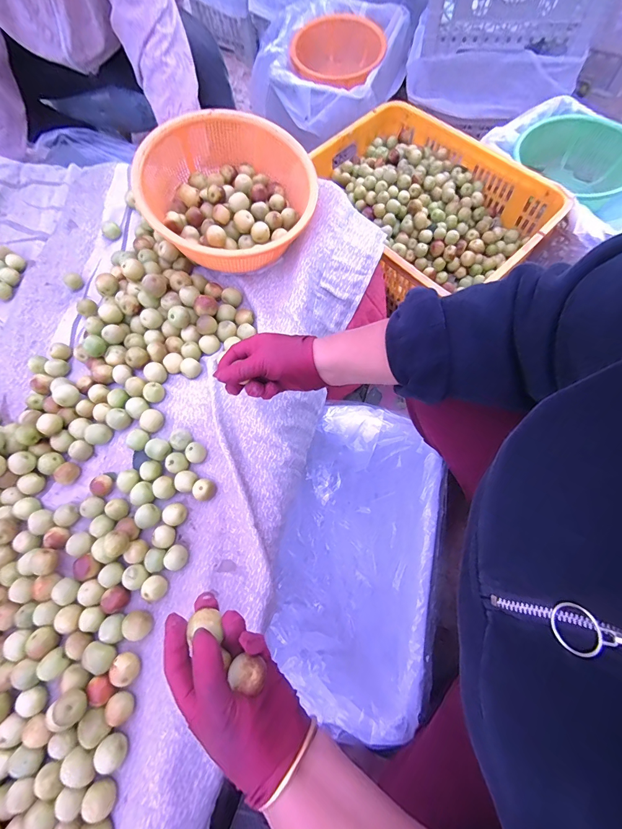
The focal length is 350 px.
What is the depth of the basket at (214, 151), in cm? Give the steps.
Opposite edges: (130, 190), (318, 190)
True size: about 29.2 cm
Size in the image = 318 - 130 = 188 px
Depth = focal length * true size / size in the image = 350 * 29.2 / 188 = 54.4 cm
